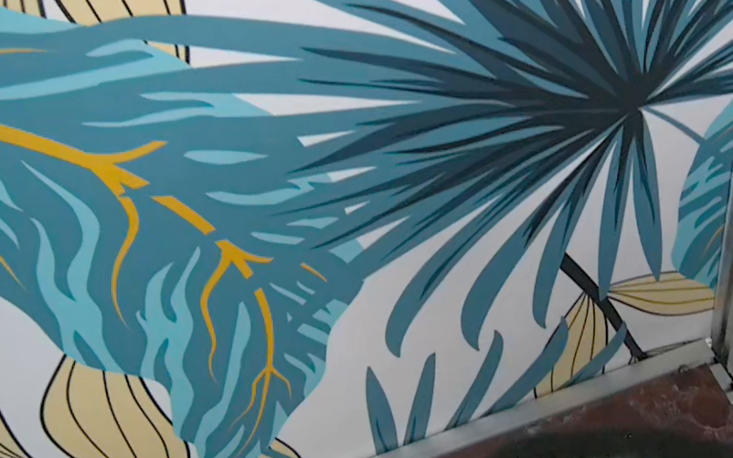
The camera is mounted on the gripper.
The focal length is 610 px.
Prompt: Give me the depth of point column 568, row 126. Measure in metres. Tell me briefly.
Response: The distance from the camera to point column 568, row 126 is 0.420 m.

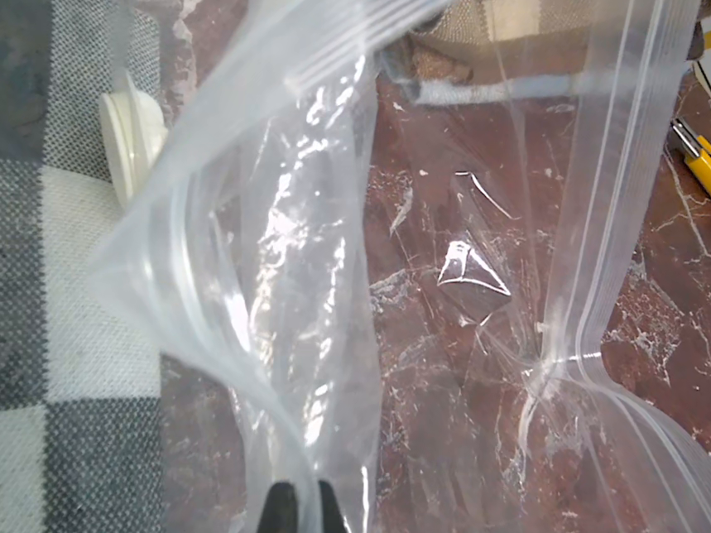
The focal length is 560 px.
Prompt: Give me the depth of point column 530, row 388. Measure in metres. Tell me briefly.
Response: The distance from the camera to point column 530, row 388 is 0.306 m.

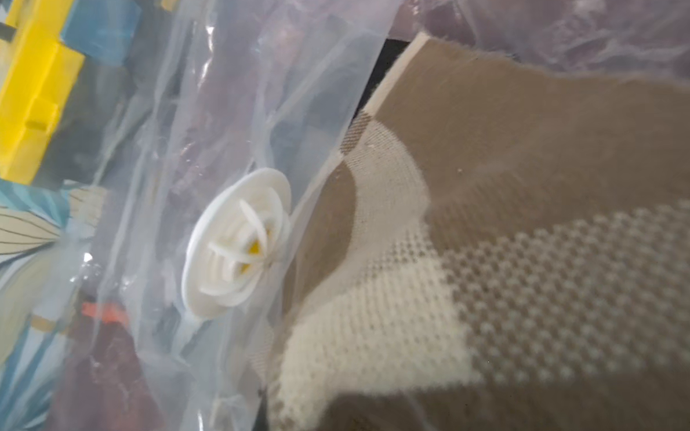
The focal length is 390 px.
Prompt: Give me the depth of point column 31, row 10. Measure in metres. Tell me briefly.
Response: The distance from the camera to point column 31, row 10 is 0.314 m.

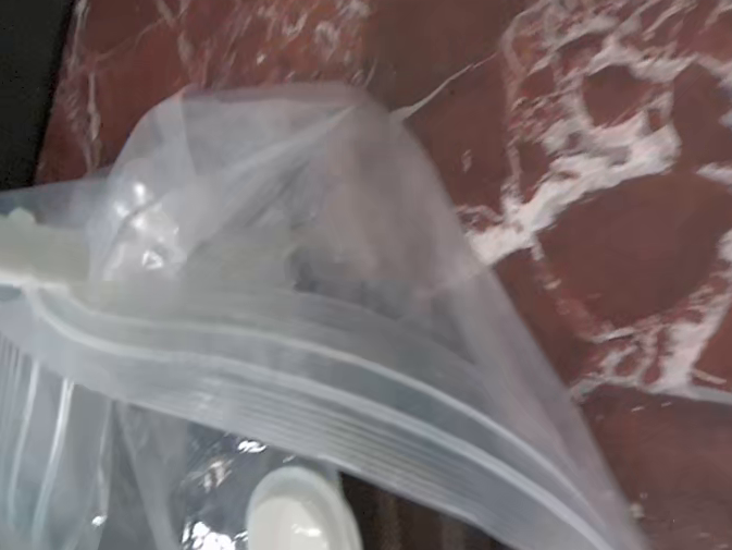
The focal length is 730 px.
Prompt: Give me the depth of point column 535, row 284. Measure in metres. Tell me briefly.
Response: The distance from the camera to point column 535, row 284 is 0.263 m.

